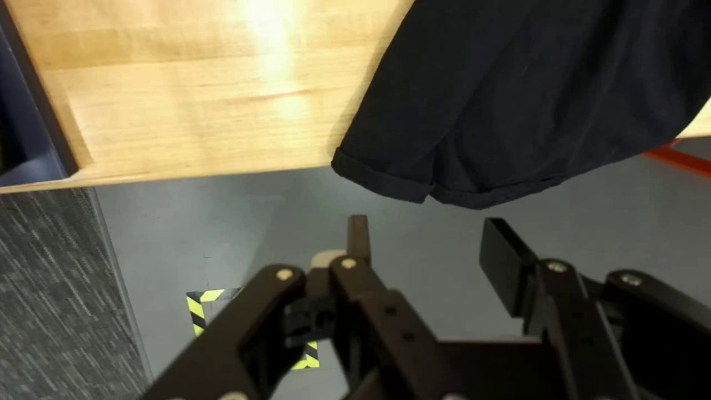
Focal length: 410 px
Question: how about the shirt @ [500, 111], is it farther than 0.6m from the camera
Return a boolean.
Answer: False

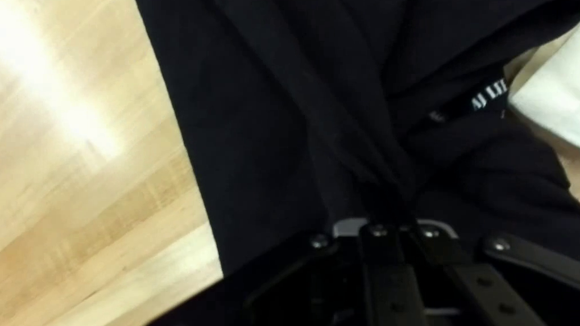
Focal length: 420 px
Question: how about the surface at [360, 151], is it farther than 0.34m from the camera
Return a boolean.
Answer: False

